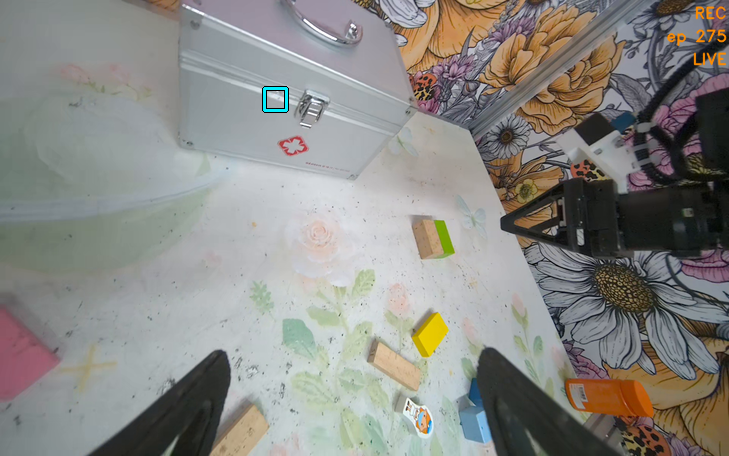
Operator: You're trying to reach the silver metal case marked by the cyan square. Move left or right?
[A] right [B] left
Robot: [B] left
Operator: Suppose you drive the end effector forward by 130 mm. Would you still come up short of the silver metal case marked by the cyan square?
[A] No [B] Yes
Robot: [B] Yes
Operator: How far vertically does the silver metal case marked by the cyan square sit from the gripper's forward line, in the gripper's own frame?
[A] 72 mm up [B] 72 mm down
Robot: [A] 72 mm up
